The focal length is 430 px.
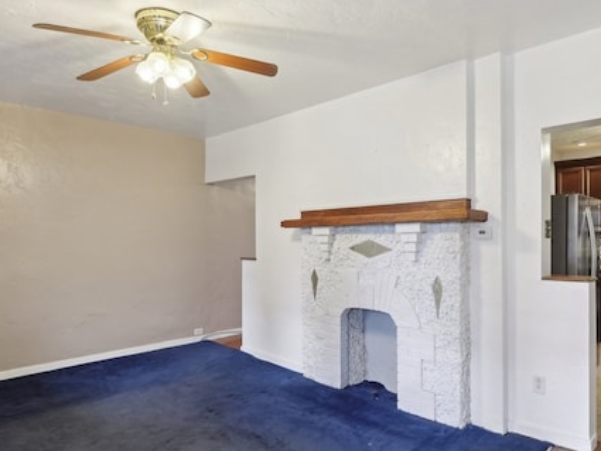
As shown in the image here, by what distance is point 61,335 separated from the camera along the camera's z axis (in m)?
4.54

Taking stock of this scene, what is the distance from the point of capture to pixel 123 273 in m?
4.97

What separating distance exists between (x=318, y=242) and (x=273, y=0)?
212 centimetres

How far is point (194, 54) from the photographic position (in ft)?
7.79

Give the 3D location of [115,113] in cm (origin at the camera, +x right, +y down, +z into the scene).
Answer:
(-189, -114, 458)

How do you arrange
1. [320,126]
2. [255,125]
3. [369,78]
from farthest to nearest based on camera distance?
[255,125] > [320,126] > [369,78]

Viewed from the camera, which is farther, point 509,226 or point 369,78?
point 369,78

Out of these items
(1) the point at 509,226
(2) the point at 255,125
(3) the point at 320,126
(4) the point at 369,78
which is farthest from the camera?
(2) the point at 255,125

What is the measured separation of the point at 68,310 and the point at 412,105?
3938 millimetres

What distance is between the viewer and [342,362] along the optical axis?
12.5 ft

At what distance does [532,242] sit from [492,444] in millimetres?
1343

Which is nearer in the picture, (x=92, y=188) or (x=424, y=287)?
(x=424, y=287)

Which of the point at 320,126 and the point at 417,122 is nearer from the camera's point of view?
the point at 417,122

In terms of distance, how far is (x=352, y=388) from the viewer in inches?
149

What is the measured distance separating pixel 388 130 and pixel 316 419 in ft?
7.60

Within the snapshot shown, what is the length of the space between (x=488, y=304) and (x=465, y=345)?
1.11 ft

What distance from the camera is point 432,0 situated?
233cm

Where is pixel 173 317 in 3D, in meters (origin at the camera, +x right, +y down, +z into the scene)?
(-1.55, 1.13, 5.33)

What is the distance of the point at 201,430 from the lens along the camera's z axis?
9.89ft

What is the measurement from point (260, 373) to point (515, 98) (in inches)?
128

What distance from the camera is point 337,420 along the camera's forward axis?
3104 mm

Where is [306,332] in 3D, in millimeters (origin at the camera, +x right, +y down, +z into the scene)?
(58, 1029, 4094)

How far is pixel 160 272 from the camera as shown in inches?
207
